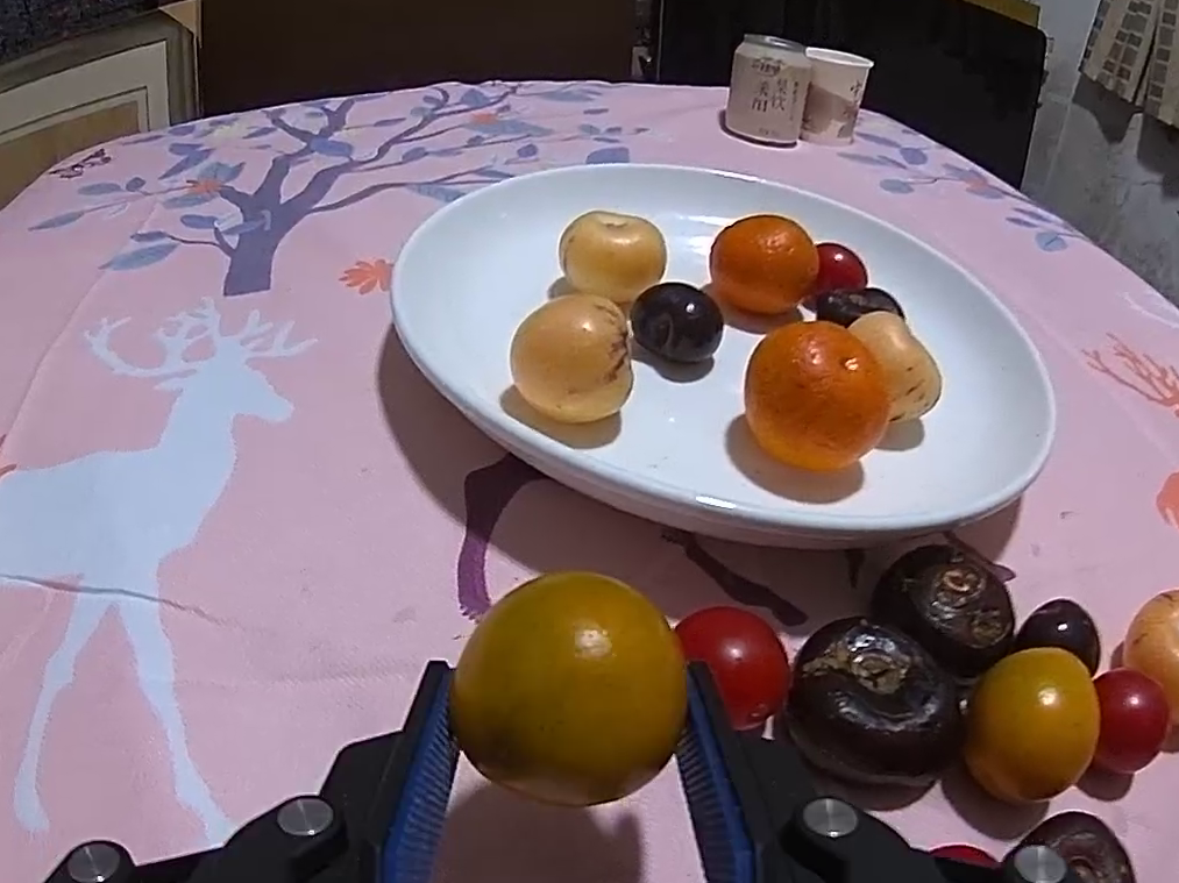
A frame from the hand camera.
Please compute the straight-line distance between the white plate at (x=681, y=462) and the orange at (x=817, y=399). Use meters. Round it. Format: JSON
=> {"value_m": 0.05}
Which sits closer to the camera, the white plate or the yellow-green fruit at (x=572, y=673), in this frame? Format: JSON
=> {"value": "yellow-green fruit"}
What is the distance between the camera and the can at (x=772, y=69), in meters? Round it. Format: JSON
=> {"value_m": 0.48}
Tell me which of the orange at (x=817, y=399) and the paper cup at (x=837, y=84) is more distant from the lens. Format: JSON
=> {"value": "paper cup"}
